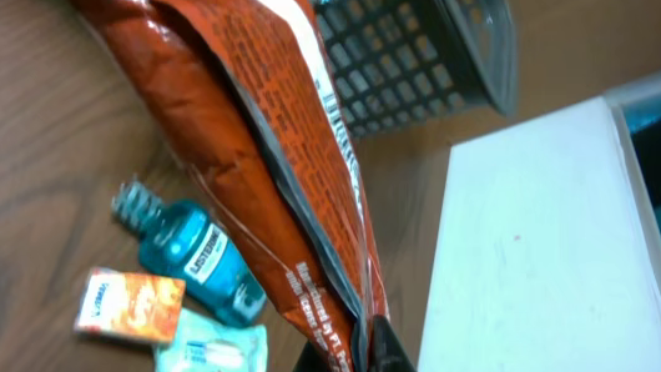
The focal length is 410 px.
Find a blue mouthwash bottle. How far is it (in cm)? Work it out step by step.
Location: (187, 250)
Endpoints: (116, 197), (265, 301)
Span in pixels = √((265 - 116)² + (301 - 197)²) = 182 px
True span ≈ 17.5 cm
Distance from the camera = focal length × true span / span in pixels = 410 × 17.5 / 182 = 39.4 cm
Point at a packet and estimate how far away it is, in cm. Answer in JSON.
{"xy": [212, 362], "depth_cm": 36.5}
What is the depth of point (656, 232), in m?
0.641
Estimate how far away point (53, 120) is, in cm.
34.2
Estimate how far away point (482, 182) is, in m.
0.912
